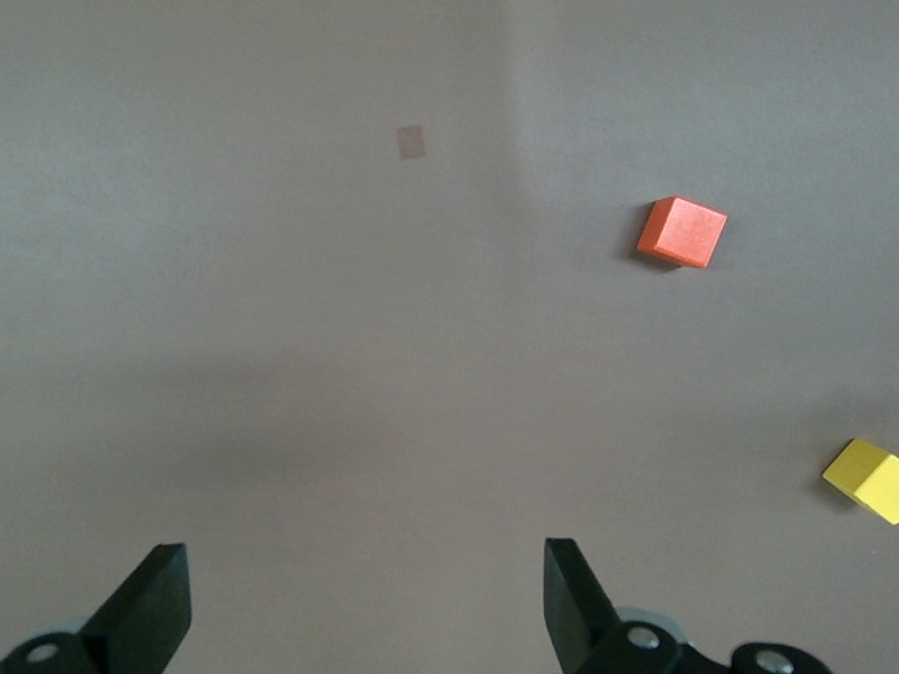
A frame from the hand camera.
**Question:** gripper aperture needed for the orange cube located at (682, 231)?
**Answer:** 61 mm

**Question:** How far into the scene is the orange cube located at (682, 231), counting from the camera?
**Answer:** 515 mm

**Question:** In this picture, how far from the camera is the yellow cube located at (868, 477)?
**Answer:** 540 mm

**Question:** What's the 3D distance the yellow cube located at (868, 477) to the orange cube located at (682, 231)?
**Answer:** 286 mm

